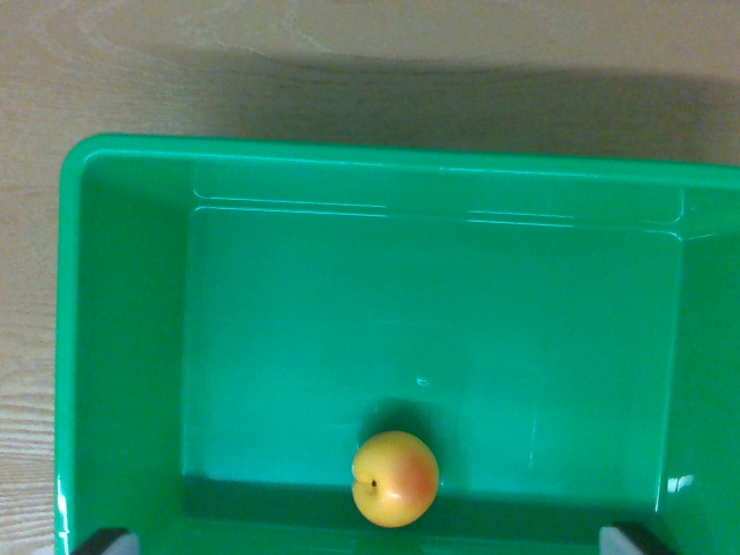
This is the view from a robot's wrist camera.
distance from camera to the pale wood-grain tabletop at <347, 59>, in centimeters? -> Depth: 49 centimeters.
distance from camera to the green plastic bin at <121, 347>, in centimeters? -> Depth: 43 centimeters.
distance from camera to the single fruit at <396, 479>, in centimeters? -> Depth: 46 centimeters.
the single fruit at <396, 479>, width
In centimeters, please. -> Around 6 centimeters across.
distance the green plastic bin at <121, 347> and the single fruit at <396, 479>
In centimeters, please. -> Estimated: 19 centimeters.
